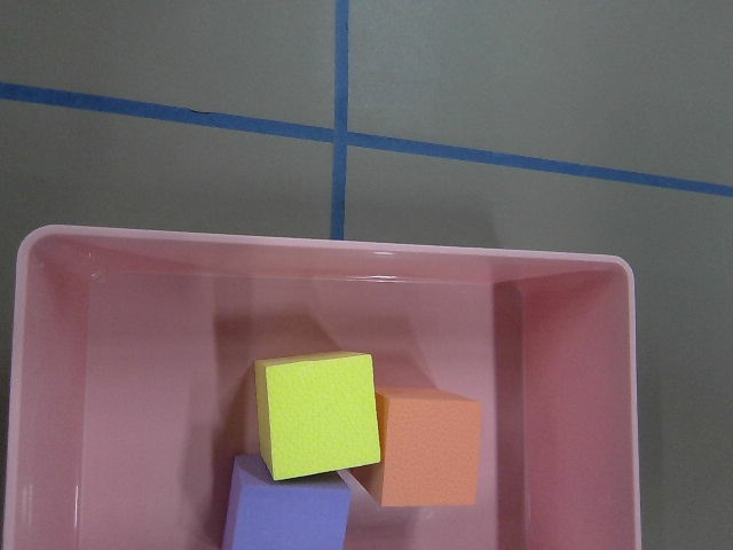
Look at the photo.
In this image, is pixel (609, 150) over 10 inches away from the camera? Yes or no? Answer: Yes
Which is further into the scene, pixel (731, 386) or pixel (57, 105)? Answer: Pixel (731, 386)
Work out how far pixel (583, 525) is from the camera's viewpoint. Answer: 13.7 inches
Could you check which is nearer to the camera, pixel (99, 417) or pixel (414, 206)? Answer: Pixel (99, 417)
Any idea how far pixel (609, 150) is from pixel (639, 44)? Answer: 4.2 inches
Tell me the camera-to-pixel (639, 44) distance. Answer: 18.5 inches
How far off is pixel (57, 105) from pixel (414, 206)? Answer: 9.5 inches
